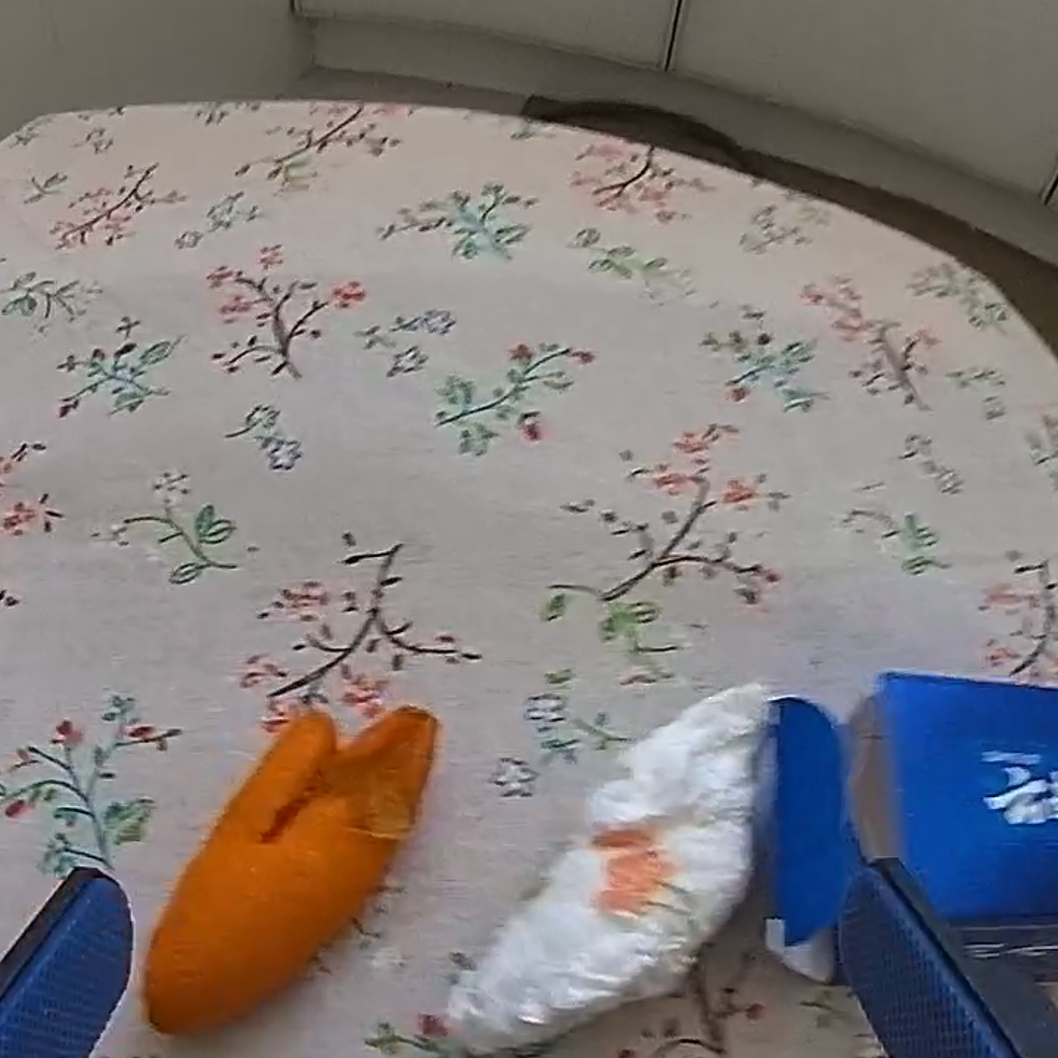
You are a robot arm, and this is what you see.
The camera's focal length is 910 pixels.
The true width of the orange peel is 4 cm.
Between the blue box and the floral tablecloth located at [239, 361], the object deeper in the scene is the floral tablecloth.
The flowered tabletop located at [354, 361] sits 25 cm from the camera.
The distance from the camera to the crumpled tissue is 16 cm.
